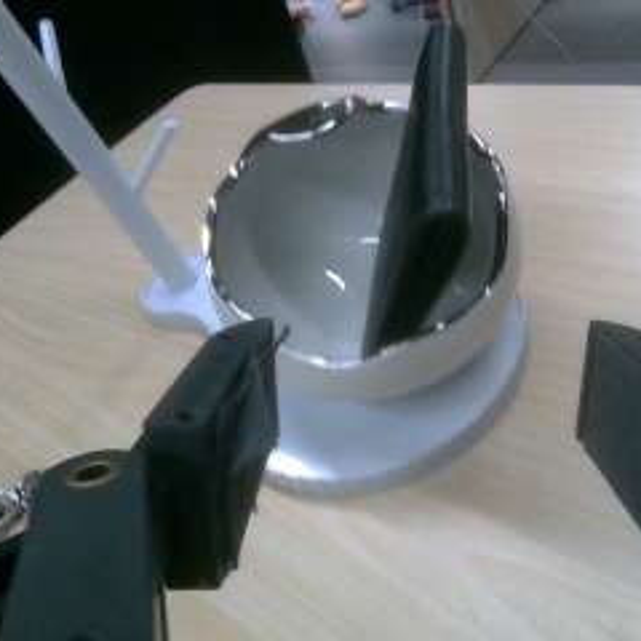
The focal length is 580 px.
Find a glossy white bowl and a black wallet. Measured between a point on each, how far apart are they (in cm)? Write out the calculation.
Glossy white bowl: at (399, 367), depth: about 21.7 cm
Black wallet: at (425, 188), depth: about 16.8 cm
Offset in the image plane: about 5.6 cm
Depth offset = 21.7 - 16.8 = 4.9 cm
Straight-line distance = sqrt(offset in the image plane^2 + depth offset^2) = sqrt(5.6^2 + 4.9^2) = 7.4 cm
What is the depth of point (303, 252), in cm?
27.8
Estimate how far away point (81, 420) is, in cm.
34.1
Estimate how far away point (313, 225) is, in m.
0.278
